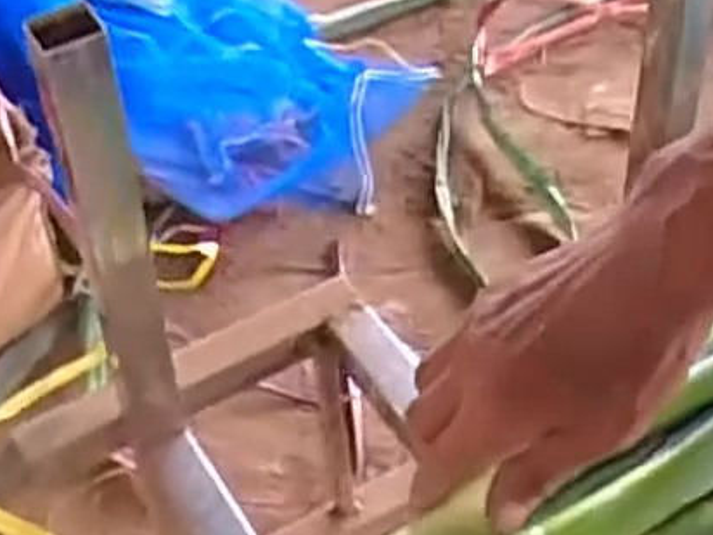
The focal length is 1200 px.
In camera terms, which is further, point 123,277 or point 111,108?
point 123,277

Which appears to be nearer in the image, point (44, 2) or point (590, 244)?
point (590, 244)

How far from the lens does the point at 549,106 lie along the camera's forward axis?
3.886 feet

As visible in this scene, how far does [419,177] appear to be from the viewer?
43.22 inches

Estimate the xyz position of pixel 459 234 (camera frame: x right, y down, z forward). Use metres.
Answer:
(0.087, -0.028, 1.042)

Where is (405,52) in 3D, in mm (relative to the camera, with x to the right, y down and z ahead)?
(48, -212, 1195)

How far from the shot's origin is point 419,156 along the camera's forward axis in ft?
3.64

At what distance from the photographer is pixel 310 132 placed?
1.07 metres

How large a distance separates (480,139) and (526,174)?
0.05m

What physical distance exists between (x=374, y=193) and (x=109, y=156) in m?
0.58

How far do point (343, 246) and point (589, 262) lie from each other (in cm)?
57.2

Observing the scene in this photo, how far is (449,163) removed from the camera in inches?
41.94

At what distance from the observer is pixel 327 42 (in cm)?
117.6

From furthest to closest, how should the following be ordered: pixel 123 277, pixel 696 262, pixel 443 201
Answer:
pixel 443 201 > pixel 123 277 > pixel 696 262

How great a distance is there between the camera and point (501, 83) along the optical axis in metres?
1.19

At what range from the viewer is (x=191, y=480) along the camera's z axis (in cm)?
58.5

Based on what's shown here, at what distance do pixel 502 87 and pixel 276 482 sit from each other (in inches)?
20.06

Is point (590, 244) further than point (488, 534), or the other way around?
point (488, 534)

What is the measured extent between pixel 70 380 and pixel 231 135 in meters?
0.28

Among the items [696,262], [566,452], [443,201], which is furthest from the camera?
[443,201]

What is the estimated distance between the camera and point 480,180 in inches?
41.63

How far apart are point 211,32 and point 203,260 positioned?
248 millimetres

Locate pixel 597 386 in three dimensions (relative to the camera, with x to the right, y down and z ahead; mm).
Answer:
(88, 44, 450)
